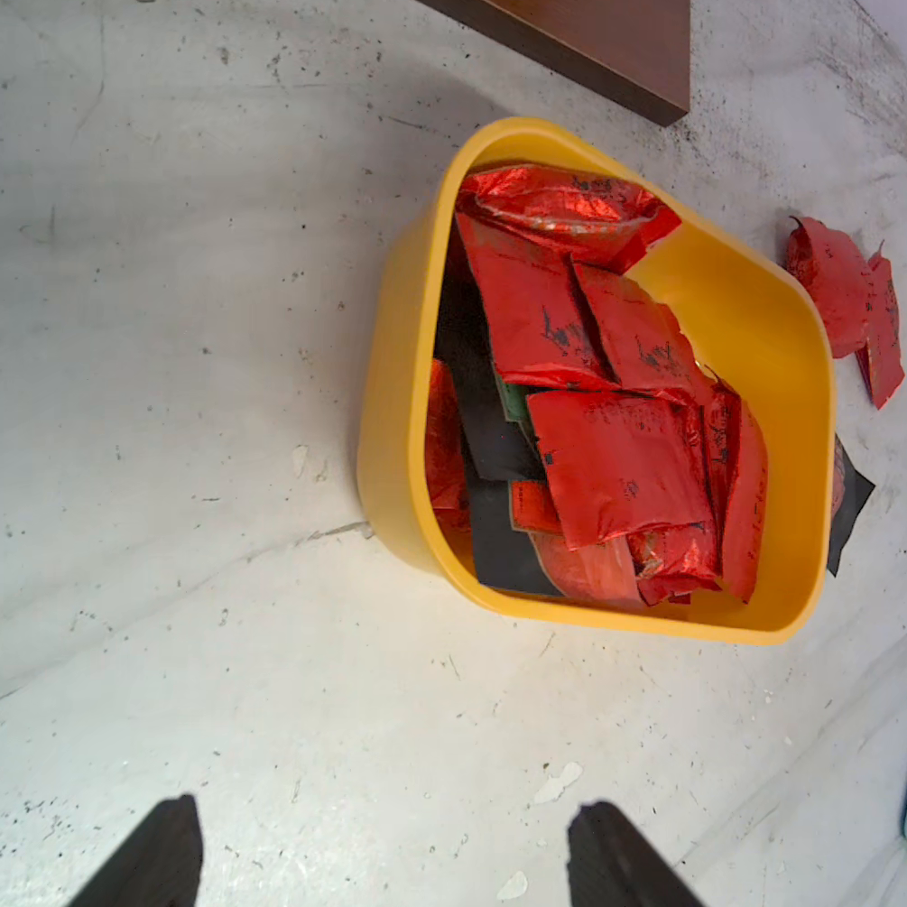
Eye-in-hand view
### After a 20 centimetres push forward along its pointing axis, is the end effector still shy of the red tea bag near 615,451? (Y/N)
N

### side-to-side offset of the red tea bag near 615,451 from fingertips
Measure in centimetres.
The horizontal offset in the image from the tool tip to the red tea bag near 615,451 is 8.3 centimetres right.

